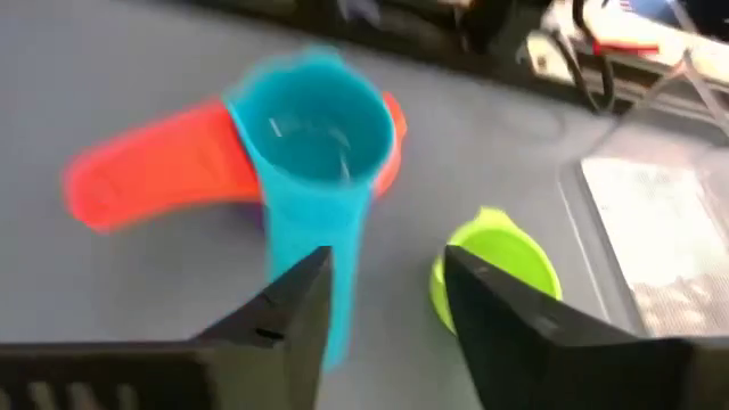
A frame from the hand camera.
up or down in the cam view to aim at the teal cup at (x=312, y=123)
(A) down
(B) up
(B) up
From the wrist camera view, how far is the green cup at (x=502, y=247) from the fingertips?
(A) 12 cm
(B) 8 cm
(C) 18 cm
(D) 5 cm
(A) 12 cm
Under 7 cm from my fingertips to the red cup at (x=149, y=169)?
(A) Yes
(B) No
(B) No
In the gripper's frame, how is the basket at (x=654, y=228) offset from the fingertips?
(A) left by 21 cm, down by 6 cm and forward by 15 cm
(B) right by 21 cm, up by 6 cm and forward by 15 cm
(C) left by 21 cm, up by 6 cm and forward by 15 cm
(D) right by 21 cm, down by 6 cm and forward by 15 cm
(D) right by 21 cm, down by 6 cm and forward by 15 cm
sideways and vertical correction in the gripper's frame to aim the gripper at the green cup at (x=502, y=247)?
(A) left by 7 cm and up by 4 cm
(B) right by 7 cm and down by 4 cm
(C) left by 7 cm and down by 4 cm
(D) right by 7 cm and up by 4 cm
(B) right by 7 cm and down by 4 cm
